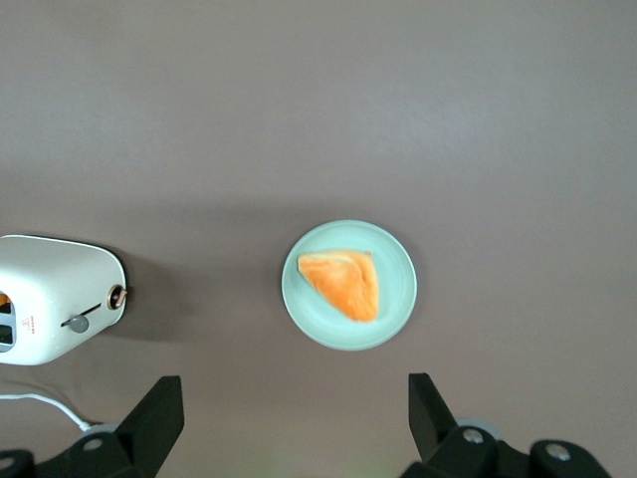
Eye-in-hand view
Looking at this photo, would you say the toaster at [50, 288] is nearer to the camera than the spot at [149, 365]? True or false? True
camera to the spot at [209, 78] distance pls About 55 cm
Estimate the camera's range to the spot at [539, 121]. About 52 cm
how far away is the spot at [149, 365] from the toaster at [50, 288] About 24 cm
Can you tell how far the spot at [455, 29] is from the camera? About 51 cm
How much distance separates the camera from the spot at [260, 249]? About 59 cm
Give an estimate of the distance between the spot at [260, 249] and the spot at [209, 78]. About 26 cm
